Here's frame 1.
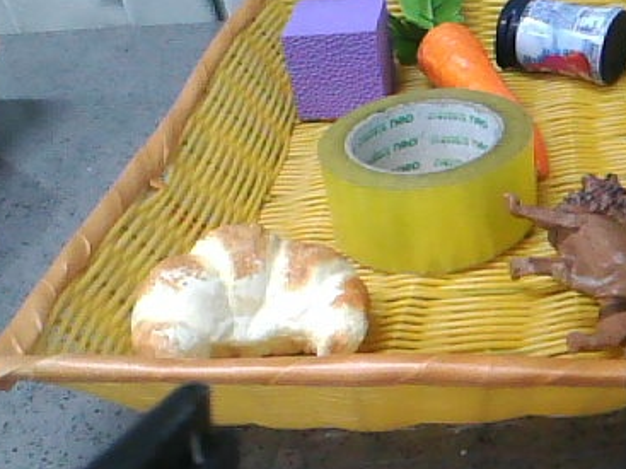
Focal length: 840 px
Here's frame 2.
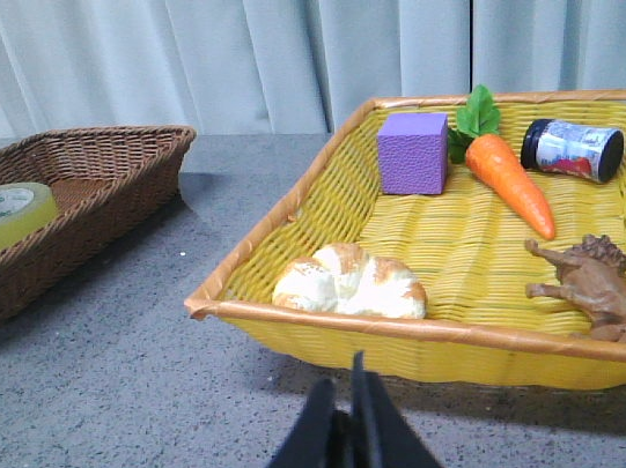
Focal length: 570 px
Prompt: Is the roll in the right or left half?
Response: left

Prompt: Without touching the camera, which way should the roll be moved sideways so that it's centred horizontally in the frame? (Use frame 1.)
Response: left

